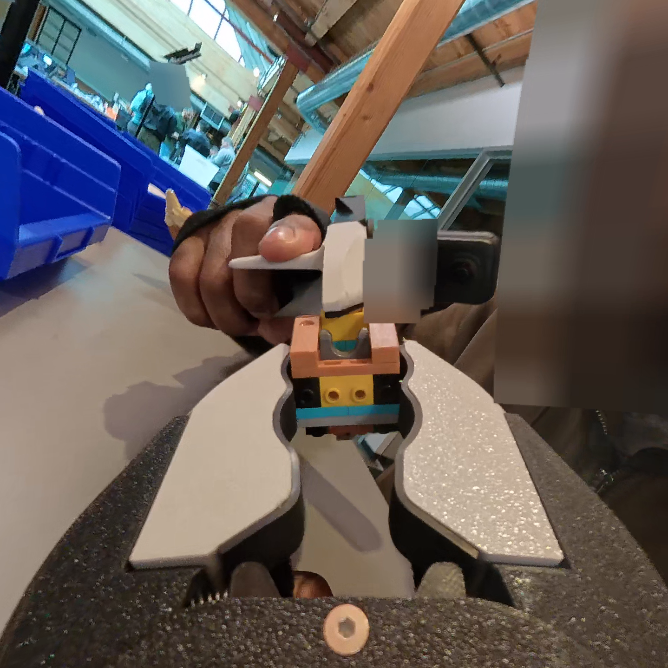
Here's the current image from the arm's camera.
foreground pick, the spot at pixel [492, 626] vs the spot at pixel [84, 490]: the spot at pixel [492, 626]
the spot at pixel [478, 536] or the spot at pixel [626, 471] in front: the spot at pixel [478, 536]
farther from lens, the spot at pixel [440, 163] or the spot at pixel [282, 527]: the spot at pixel [440, 163]
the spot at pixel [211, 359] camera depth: 14.9 in
